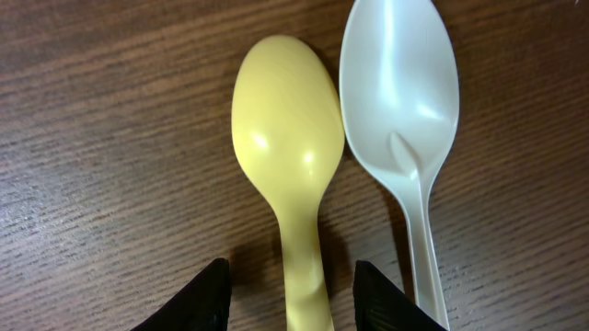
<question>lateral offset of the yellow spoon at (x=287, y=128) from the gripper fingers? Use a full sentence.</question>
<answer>Centering the tool tip on the yellow spoon at (x=287, y=128) calls for a sideways translation of 0.1 cm to the left.</answer>
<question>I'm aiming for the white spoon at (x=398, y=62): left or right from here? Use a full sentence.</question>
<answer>Aligning the TCP with the white spoon at (x=398, y=62) requires a shift to the right.</answer>
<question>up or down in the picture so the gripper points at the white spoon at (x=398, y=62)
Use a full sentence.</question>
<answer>To face the white spoon at (x=398, y=62) head-on, the arm should shift in its camera frame up.</answer>
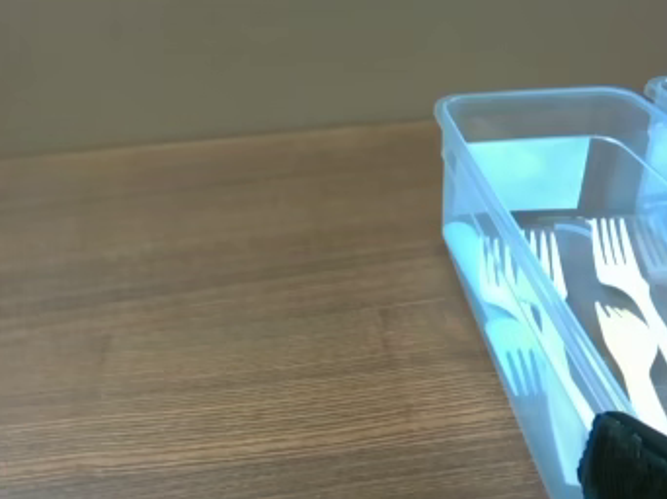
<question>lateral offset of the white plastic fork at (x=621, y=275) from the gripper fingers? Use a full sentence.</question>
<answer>Centering the tool tip on the white plastic fork at (x=621, y=275) calls for a sideways translation of 20.9 cm to the right.</answer>
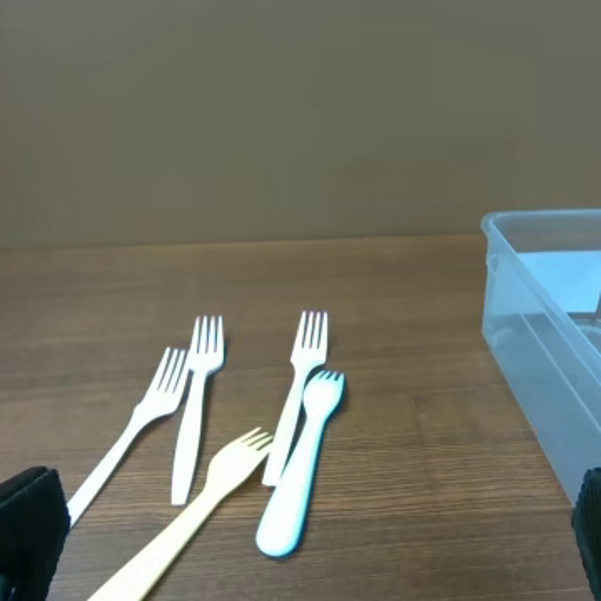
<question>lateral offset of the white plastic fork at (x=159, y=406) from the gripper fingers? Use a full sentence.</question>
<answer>Centering the tool tip on the white plastic fork at (x=159, y=406) calls for a sideways translation of 11.5 cm to the left.</answer>
